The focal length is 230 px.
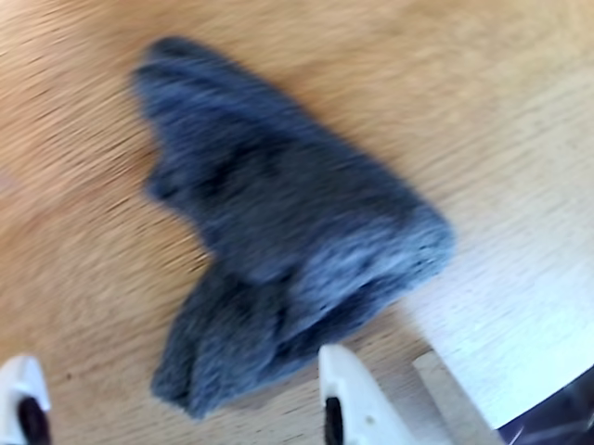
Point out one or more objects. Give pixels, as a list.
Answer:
- grey cloth (277,249)

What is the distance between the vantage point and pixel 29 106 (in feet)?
0.294

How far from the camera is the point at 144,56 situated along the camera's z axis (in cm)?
8.8

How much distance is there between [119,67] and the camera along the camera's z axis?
0.291 ft
